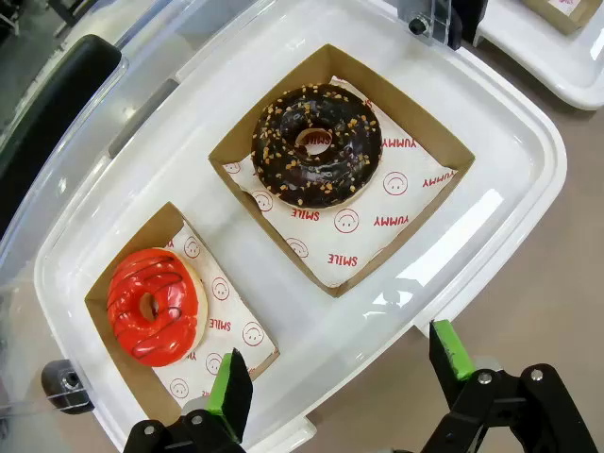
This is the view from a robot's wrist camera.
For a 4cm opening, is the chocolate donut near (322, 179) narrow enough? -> no
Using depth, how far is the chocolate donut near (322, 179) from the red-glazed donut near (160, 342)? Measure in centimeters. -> around 16.8cm
